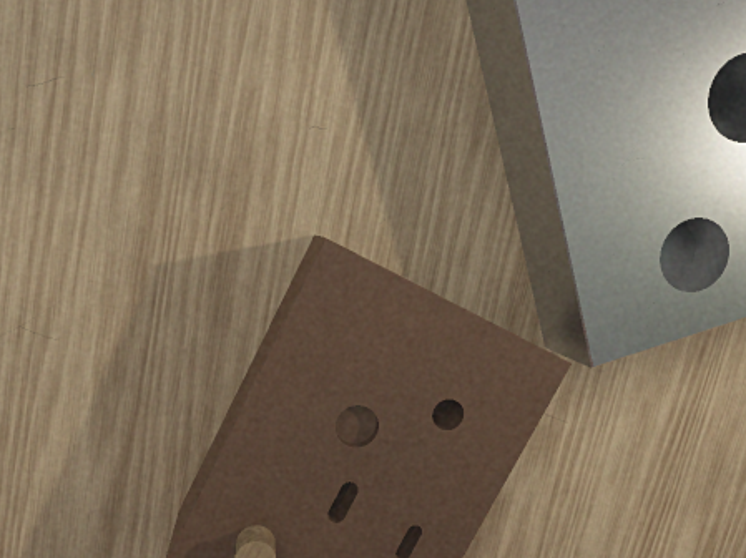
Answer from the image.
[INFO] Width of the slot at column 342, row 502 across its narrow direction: 5 mm
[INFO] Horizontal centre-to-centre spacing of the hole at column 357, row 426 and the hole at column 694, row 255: 113 mm
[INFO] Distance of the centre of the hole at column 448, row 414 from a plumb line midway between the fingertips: 52 mm
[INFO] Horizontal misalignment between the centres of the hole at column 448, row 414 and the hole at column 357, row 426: 27 mm
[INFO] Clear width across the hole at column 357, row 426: 13 mm
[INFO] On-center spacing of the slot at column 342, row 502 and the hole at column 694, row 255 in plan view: 128 mm
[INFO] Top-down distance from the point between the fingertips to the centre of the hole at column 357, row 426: 31 mm
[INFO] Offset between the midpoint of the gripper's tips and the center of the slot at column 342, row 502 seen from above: 12 mm
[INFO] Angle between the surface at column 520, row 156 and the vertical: 0 deg
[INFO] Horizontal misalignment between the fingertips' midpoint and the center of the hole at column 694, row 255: 140 mm
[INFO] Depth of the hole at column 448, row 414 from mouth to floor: 13 mm
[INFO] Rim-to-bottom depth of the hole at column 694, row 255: 15 mm
